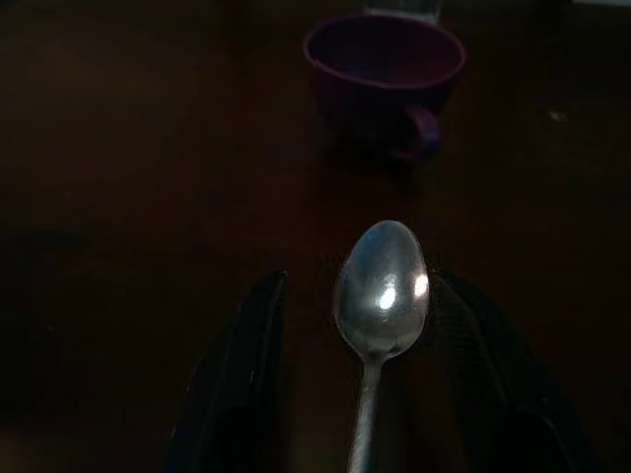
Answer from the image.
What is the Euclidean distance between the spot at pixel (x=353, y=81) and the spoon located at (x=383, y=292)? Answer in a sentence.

The straight-line distance between the spot at pixel (x=353, y=81) and the spoon located at (x=383, y=292) is 12.2 centimeters.

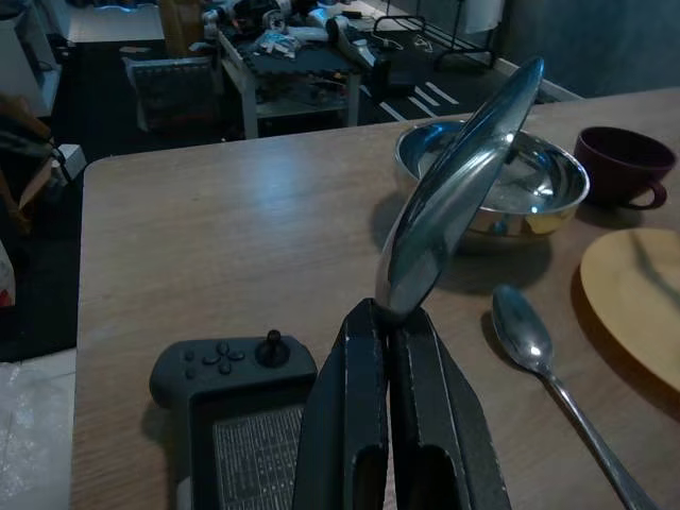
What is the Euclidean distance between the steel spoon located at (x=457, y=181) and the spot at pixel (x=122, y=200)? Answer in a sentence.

The straight-line distance between the steel spoon located at (x=457, y=181) and the spot at pixel (x=122, y=200) is 40.8 centimeters.

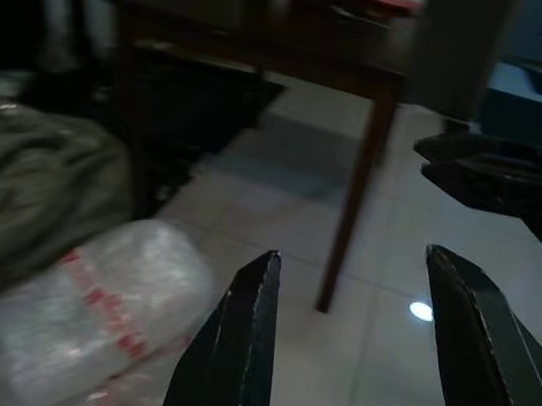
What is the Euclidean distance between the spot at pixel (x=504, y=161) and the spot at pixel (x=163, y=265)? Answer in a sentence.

The straight-line distance between the spot at pixel (x=504, y=161) and the spot at pixel (x=163, y=265) is 82.3 centimeters.

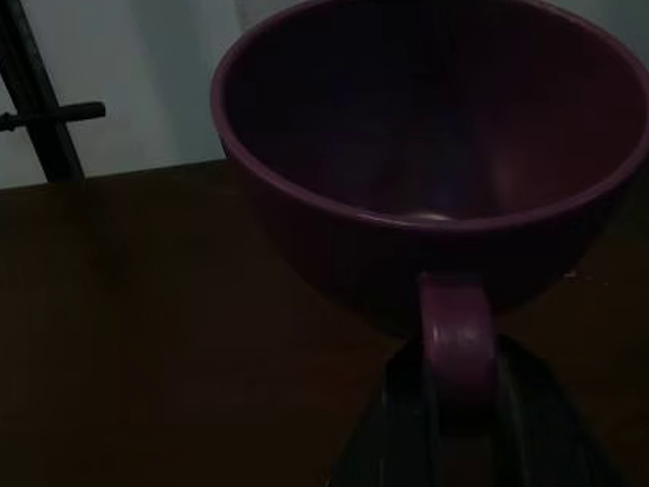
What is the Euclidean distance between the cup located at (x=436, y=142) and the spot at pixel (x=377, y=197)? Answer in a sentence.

The straight-line distance between the cup located at (x=436, y=142) and the spot at pixel (x=377, y=197) is 2.2 centimeters.

